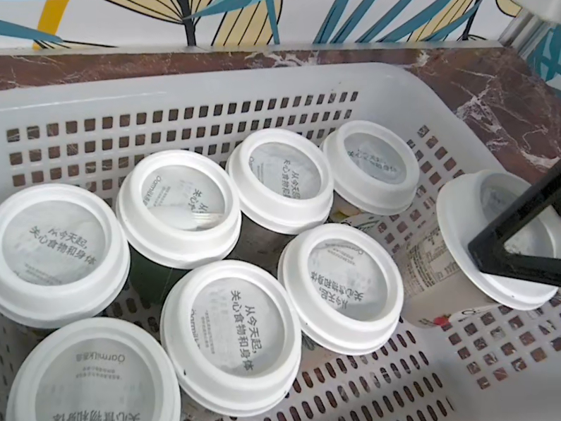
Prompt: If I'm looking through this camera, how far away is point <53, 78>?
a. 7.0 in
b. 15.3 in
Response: b.

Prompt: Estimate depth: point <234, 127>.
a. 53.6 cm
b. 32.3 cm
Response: b.

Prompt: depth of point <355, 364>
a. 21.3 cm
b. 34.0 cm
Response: b.

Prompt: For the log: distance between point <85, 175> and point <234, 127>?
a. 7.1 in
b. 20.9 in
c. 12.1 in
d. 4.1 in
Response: d.

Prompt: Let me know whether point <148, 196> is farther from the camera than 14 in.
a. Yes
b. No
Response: b.

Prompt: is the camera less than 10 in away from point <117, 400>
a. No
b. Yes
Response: b.

